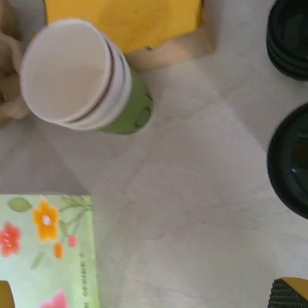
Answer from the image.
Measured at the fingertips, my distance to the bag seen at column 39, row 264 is 9.6 inches.
